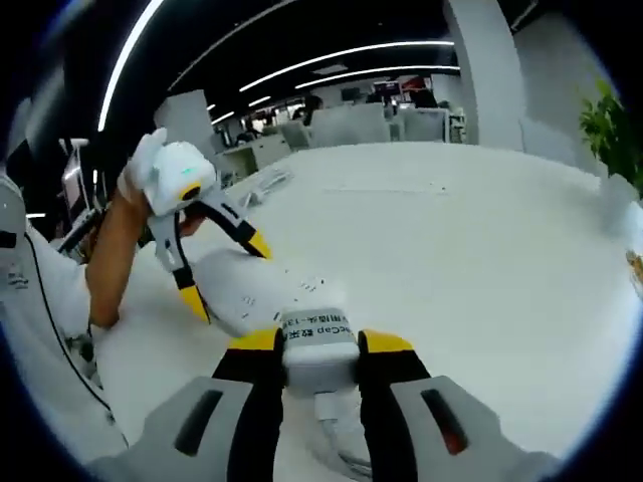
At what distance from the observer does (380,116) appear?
0.956m

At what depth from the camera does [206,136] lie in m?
3.634

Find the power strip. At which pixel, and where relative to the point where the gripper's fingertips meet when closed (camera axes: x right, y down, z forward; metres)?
[246, 291], offset (-0.085, -0.004, 0.070)

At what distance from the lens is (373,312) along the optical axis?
183mm

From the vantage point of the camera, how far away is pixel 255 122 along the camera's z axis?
4.386 metres

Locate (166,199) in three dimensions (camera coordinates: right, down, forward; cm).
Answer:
(-13.8, -3.6, 15.1)

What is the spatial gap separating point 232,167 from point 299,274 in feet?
11.386

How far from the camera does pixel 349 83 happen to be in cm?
403.2

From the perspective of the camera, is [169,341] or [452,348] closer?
[452,348]

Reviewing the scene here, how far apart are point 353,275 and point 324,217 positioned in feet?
0.504

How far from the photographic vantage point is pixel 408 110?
1.483 m

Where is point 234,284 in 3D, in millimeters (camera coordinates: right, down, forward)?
(-93, 48, 212)

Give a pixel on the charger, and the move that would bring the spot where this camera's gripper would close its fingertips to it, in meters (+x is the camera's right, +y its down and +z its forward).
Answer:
(319, 331), offset (-0.012, -0.011, -0.032)

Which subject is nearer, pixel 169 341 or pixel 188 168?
pixel 188 168

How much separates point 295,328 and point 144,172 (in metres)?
0.183

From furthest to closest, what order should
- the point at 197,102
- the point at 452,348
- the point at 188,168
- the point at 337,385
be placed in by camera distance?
the point at 197,102 > the point at 188,168 > the point at 452,348 > the point at 337,385

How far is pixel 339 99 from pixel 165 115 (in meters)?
3.973

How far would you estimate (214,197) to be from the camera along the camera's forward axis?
8.87 inches

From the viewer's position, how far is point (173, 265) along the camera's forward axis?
185 mm
